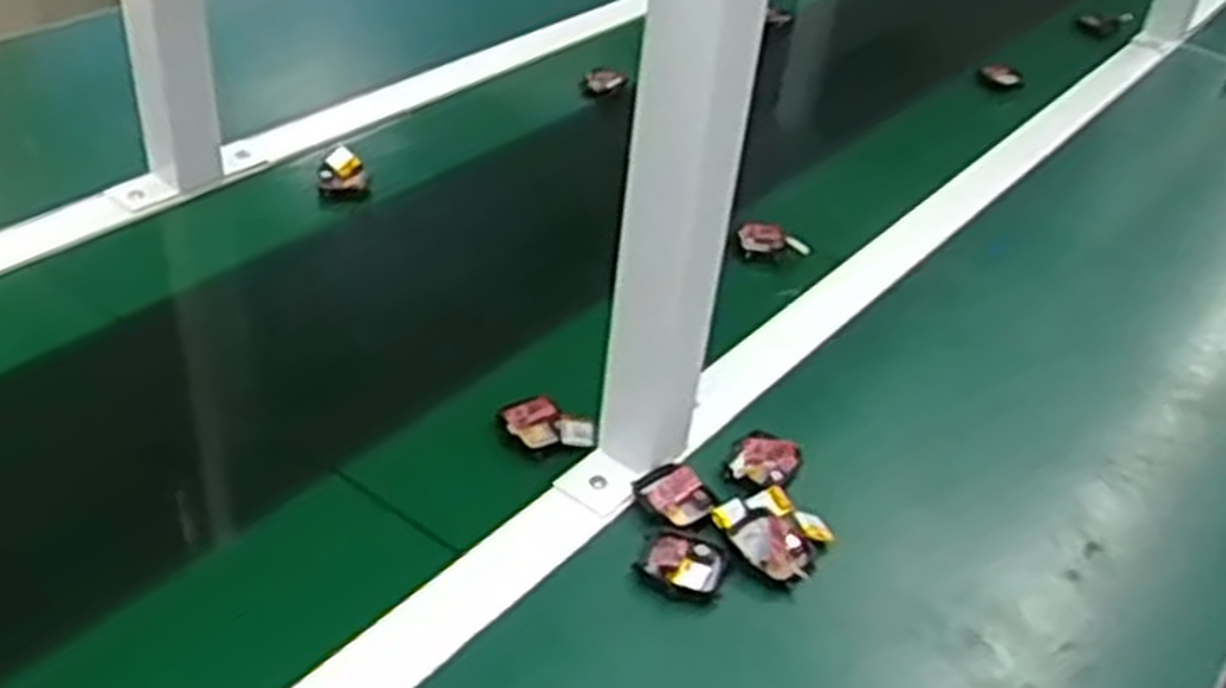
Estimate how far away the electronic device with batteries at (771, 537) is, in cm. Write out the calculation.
Edges: (727, 500), (807, 578)
Physical size ≈ 6.1 cm
Apparent size = √((807 - 727)² + (578 - 500)²) = 112 px
Focal length ≈ 1160 px
Distance = focal length · physical size / apparent size = 1160 · 6.1 / 112 = 63.2 cm
